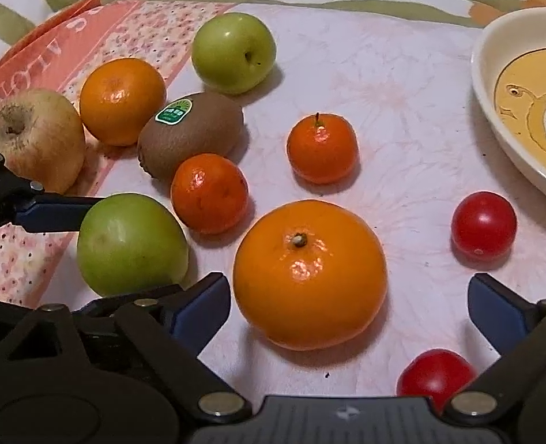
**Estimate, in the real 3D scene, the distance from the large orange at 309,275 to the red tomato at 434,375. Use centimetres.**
Approximately 6.1cm

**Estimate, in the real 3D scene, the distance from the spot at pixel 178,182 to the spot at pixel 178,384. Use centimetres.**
Approximately 15.1cm

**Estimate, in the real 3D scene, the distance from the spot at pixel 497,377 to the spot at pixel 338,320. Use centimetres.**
Approximately 9.7cm

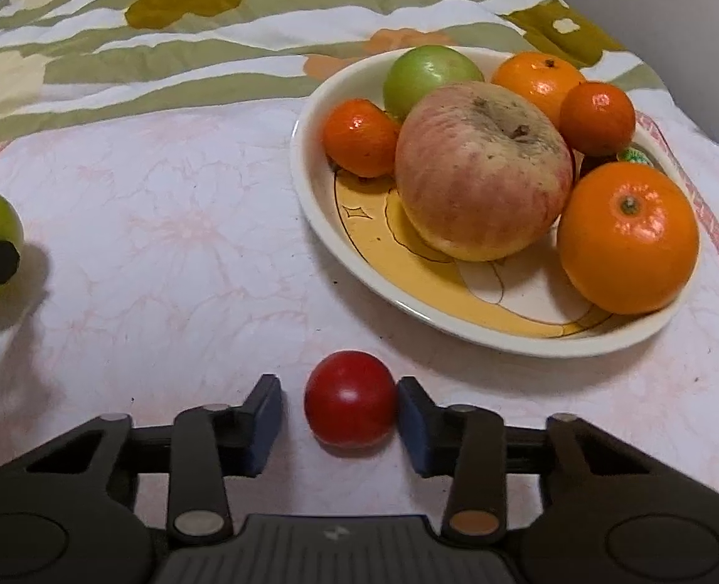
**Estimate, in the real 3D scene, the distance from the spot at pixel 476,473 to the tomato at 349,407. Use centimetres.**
Approximately 7.0cm

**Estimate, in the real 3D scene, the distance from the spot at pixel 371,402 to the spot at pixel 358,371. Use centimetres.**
Approximately 1.1cm

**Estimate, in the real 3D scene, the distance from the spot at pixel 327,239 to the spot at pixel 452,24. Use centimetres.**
Approximately 66.2cm

